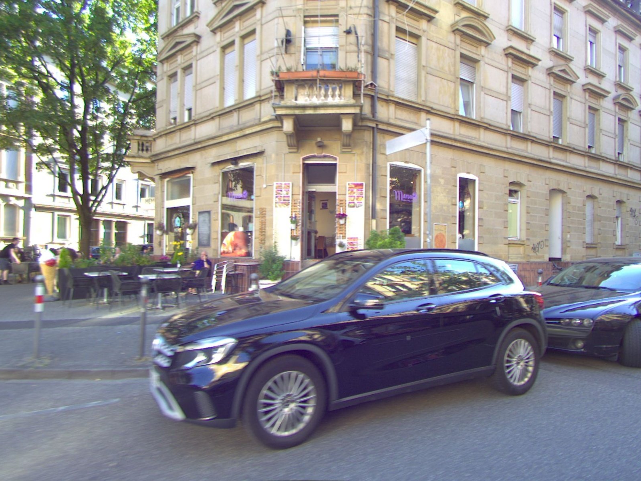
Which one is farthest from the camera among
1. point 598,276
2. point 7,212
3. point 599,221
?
point 7,212

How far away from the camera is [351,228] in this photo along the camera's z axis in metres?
10.9

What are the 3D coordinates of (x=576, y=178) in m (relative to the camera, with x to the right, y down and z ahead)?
(11.11, -2.60, 17.55)

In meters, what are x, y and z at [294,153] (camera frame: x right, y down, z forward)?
(-0.74, -2.35, 11.04)

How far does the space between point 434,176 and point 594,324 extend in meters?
7.94

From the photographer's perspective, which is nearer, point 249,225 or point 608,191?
point 249,225

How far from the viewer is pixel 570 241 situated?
56.9ft

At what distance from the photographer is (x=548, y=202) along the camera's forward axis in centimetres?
1748

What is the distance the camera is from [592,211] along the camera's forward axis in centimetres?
1850

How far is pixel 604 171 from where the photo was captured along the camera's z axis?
1888 cm

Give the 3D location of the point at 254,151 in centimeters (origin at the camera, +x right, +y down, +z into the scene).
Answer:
(-197, -253, 1162)

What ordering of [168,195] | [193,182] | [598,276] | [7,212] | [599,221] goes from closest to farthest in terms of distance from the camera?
[598,276]
[193,182]
[168,195]
[599,221]
[7,212]

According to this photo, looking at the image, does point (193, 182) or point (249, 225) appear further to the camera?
point (193, 182)

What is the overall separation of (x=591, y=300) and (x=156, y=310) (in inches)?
307

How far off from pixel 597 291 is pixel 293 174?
7.58m

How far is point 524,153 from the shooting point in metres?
14.9

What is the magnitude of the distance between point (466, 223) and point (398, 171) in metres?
2.97

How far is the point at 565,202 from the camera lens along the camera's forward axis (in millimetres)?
17046

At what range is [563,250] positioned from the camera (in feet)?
55.8

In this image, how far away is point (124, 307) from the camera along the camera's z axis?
28.4 feet

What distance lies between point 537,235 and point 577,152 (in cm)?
466

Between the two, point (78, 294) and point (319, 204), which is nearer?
point (78, 294)

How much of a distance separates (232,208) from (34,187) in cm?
2253
